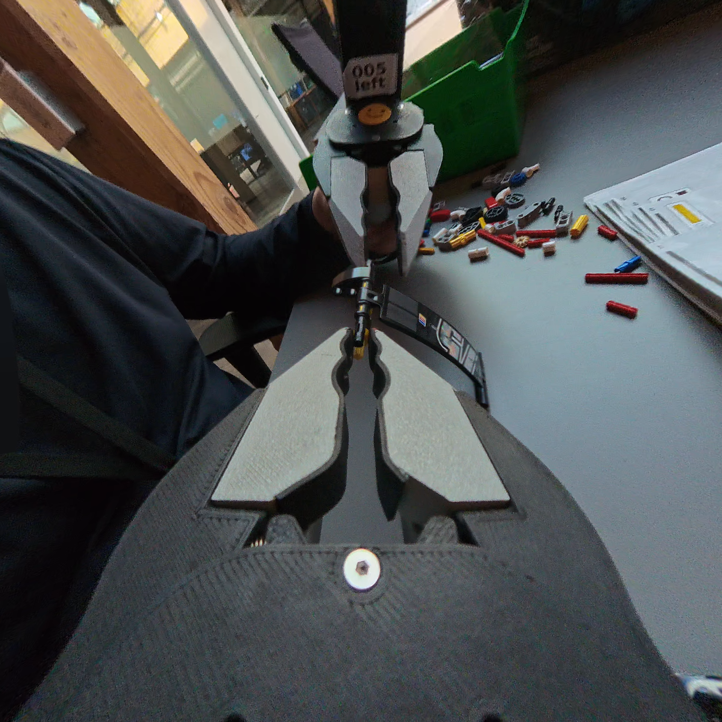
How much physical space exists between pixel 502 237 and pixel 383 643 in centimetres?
29.8

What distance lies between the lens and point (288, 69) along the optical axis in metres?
4.70

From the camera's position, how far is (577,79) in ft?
1.27

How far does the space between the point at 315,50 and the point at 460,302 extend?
1.27 metres

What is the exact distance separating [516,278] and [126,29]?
500.1 centimetres

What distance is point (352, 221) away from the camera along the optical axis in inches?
7.66

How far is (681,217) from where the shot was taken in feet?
0.62

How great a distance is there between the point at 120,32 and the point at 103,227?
466.8 cm

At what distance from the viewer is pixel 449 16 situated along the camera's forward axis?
45.6 cm

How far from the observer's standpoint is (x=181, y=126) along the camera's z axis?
3.50 m

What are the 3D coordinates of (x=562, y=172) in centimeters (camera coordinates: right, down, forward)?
(19.2, -18.0, 28.8)

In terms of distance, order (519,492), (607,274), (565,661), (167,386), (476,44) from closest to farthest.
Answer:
(565,661) → (519,492) → (607,274) → (167,386) → (476,44)

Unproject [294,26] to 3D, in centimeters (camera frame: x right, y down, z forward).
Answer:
(-20.9, -105.7, 95.6)

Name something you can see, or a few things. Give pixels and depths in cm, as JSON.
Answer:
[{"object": "small black brick assembly", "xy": [365, 301], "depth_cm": 14.6}, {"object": "curved black panel", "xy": [441, 332], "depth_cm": 16.6}, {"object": "green bin", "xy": [469, 101], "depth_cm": 31.7}]

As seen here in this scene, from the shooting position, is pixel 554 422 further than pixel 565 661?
Yes

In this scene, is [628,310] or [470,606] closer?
[470,606]

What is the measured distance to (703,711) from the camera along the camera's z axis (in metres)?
0.08

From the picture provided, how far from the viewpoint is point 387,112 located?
0.23 meters
